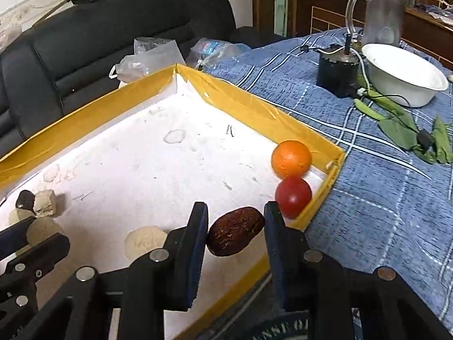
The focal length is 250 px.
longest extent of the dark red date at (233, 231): 1.2 inches
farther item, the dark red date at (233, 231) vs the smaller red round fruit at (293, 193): The smaller red round fruit
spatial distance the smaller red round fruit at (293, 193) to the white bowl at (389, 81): 9.0 inches
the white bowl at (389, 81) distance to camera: 10.9 inches
